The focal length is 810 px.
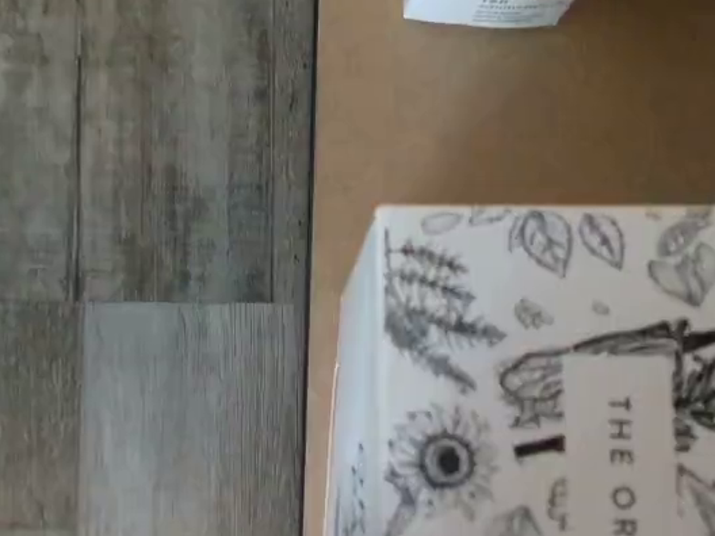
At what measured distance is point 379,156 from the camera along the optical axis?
30.1cm

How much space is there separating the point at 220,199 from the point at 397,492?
10.84 inches

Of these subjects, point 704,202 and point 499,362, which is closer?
point 499,362

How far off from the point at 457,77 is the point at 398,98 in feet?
0.076

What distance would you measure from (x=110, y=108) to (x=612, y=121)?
21.7 cm

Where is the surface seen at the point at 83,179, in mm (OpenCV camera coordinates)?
(-123, -40, 366)

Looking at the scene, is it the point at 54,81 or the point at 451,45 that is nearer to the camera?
the point at 451,45

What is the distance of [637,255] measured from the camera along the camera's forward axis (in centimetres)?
11.3

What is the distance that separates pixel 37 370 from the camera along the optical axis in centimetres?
35.6

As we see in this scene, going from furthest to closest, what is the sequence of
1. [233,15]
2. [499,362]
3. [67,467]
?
[233,15] > [67,467] > [499,362]

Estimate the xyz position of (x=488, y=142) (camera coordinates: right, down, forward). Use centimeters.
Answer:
(4.8, -4.6, 30.3)

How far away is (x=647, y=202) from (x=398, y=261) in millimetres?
216

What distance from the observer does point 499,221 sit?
0.114 meters

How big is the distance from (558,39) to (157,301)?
7.87 inches

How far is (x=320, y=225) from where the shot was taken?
11.73 inches

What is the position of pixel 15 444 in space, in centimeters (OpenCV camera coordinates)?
(-14.7, 7.6, 35.2)

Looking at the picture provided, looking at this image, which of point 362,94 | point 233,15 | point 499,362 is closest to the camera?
point 499,362

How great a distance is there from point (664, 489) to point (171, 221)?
292 mm

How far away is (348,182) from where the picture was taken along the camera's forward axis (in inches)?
11.78

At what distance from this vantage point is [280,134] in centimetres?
37.5

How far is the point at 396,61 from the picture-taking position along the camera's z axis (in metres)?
0.304

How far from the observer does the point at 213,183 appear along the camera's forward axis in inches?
14.59
